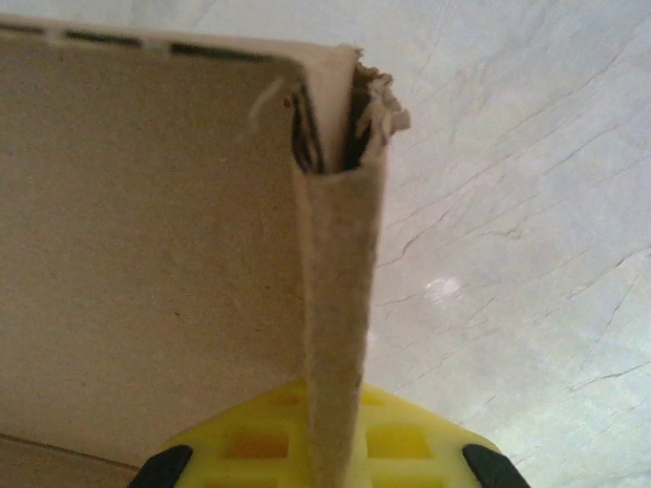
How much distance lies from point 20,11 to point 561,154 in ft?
0.73

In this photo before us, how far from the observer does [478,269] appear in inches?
7.79

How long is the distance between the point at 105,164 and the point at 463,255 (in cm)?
15.3

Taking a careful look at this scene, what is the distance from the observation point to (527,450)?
23.4 centimetres

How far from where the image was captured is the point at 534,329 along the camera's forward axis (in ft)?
0.70

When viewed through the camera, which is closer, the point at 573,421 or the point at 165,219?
the point at 165,219

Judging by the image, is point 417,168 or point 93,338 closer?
point 93,338

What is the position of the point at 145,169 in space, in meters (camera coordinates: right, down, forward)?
(-0.055, -0.023, 0.124)

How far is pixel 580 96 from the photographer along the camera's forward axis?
0.601ft

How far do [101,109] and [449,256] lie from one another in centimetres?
15.1

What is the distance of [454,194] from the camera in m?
0.19

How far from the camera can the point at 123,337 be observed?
0.15m

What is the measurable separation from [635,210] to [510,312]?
78mm

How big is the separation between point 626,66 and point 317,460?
0.697ft

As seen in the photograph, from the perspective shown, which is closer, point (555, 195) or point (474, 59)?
point (474, 59)

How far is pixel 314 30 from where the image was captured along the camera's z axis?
0.16m

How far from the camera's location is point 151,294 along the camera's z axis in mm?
141

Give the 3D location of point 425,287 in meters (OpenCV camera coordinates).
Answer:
(0.047, 0.020, 0.196)

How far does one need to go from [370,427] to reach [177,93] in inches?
3.96

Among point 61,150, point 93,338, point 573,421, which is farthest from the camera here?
point 573,421

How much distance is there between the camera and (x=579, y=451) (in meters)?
0.24

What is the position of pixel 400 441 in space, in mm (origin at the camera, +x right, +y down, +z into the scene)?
(13, 34, 71)

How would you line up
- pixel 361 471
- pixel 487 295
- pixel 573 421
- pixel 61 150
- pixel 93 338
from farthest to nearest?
pixel 573 421 → pixel 487 295 → pixel 93 338 → pixel 61 150 → pixel 361 471
